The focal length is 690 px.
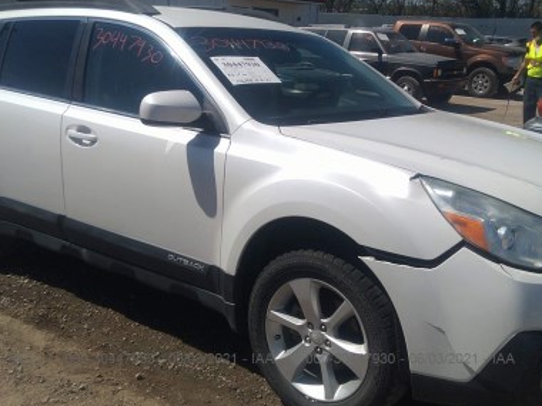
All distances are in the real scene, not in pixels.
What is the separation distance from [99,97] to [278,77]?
3.20 ft

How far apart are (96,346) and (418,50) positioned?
1556cm

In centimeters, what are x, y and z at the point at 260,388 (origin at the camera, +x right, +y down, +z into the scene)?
(-5, 87, 325)

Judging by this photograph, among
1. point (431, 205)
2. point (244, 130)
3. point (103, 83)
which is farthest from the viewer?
point (103, 83)

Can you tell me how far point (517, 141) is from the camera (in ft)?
10.9

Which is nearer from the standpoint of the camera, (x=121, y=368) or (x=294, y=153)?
(x=294, y=153)

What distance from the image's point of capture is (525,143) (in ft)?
10.9

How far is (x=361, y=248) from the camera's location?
8.53ft

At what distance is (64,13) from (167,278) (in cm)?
175

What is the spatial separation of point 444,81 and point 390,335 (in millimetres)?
13252

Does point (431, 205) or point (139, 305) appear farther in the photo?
point (139, 305)

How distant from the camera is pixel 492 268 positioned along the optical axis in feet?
7.65

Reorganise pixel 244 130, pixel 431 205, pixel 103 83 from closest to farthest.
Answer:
pixel 431 205, pixel 244 130, pixel 103 83

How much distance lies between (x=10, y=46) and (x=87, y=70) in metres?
0.86

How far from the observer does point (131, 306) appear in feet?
13.7

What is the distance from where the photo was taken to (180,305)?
421cm

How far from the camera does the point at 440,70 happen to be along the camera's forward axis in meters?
14.8

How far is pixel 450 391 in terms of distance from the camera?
98.0 inches

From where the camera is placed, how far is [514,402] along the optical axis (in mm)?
2409

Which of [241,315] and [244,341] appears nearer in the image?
[241,315]

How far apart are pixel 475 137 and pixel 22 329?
2.61m

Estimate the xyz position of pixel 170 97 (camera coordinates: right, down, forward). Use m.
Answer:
(-0.44, -0.46, 3.01)

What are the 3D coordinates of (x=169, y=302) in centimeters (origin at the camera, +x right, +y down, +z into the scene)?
(-62, 61, 424)
